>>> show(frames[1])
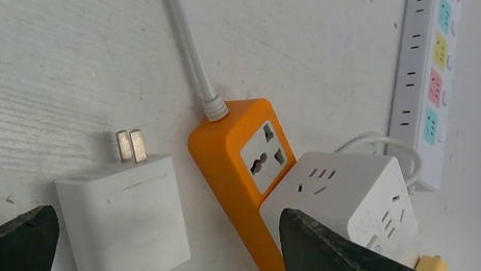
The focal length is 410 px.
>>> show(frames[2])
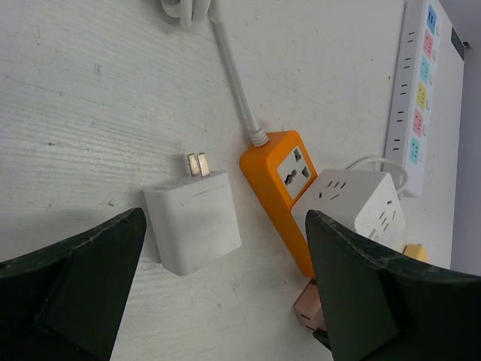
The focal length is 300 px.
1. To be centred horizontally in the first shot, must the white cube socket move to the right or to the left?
left
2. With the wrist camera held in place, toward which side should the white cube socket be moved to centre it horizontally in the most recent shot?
left
